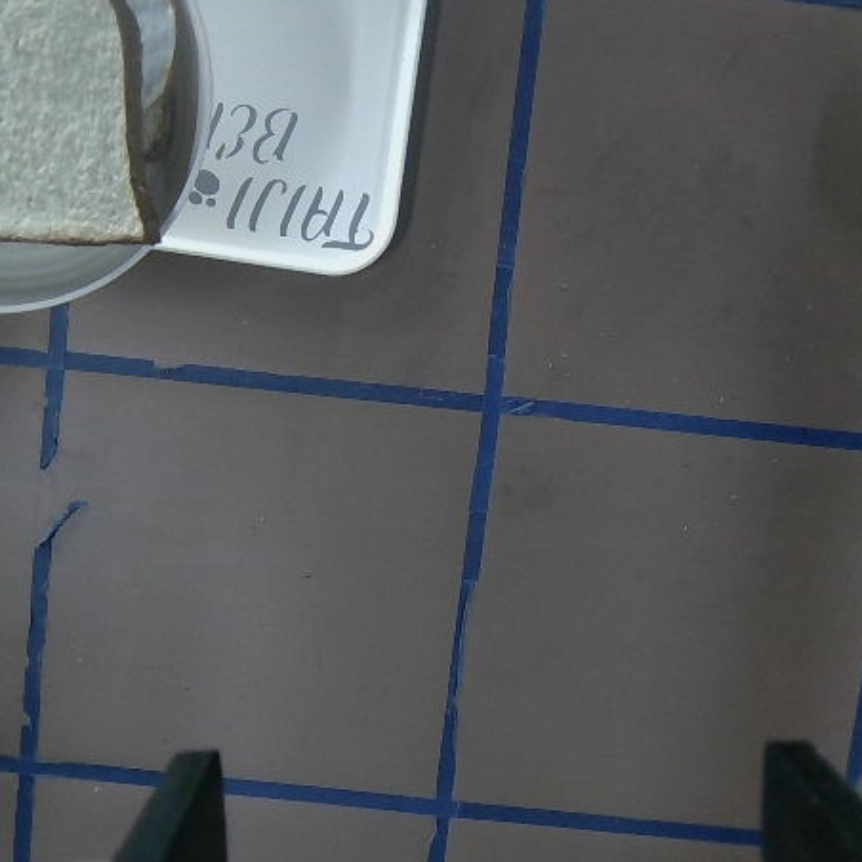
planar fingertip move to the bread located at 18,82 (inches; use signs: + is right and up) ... -6.6, 7.0
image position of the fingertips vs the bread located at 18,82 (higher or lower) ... lower
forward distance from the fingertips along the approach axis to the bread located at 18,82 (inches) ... 7.7
